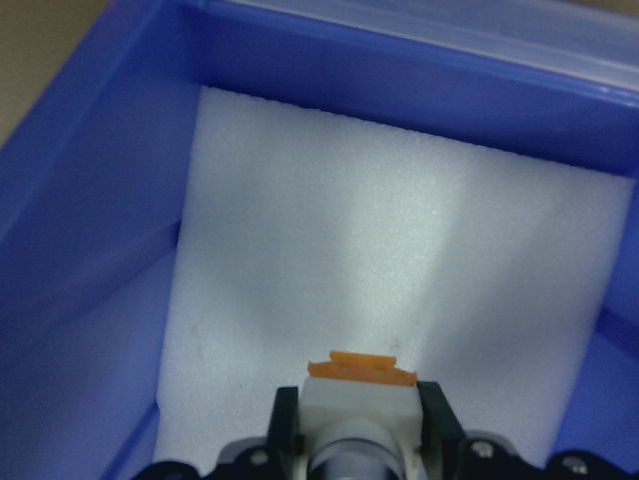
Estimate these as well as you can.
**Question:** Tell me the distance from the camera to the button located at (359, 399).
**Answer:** 144mm

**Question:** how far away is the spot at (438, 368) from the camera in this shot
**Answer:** 221mm

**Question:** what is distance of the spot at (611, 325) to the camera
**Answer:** 206mm

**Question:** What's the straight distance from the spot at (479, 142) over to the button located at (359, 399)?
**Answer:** 122mm

